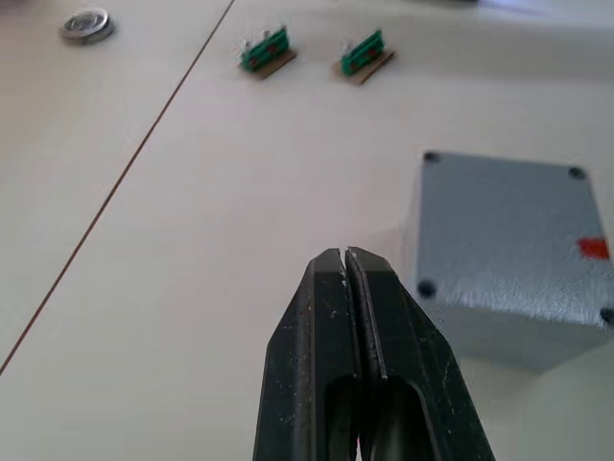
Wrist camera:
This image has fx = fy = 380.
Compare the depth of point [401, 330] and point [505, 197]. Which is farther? point [505, 197]
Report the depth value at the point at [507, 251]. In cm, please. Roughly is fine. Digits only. 15
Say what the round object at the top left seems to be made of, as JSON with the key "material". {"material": "metal"}
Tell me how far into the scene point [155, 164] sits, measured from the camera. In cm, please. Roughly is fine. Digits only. 26
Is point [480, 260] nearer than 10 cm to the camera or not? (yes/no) No
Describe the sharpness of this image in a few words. Soft and slightly blurry overall
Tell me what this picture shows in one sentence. A closed dark gripper points over a pale surface with a grey box to its right, two small green parts and a round silvery object farther back, and a thin dark line running across the left side.
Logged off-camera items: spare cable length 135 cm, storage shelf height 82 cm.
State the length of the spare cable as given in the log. The spare cable is 135 cm long.
